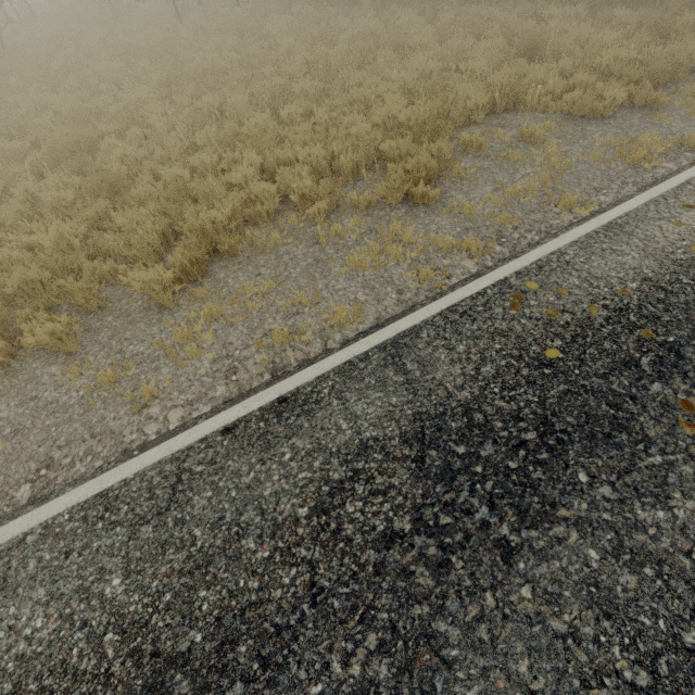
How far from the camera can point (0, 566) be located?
2.81 m

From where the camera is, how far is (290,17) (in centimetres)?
1267

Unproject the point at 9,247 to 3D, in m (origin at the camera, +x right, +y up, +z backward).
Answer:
(-5.61, 1.67, -5.76)

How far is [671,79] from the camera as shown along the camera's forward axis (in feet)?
24.3

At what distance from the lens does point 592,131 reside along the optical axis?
6.42 meters

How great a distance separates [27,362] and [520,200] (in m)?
7.17

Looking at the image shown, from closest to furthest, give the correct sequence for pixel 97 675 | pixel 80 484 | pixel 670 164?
1. pixel 97 675
2. pixel 80 484
3. pixel 670 164

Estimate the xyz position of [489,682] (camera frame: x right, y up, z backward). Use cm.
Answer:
(85, -200, -207)

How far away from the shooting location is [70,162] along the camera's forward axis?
282 inches

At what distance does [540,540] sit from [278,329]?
3.05 metres

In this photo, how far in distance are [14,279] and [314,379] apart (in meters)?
4.35

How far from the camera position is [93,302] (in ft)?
15.6

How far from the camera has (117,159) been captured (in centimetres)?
707

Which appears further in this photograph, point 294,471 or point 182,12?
point 182,12

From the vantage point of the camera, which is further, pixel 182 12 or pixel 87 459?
pixel 182 12

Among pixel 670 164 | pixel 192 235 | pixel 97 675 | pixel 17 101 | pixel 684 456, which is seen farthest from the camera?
pixel 17 101

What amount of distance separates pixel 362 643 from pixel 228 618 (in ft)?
3.06

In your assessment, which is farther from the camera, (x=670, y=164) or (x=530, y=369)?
(x=670, y=164)

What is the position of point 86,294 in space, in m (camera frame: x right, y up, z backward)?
(-3.42, 0.69, -4.55)

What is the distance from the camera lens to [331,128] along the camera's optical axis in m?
7.60

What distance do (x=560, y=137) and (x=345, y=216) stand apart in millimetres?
4425

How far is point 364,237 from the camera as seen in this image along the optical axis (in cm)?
509

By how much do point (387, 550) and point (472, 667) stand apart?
2.60 ft
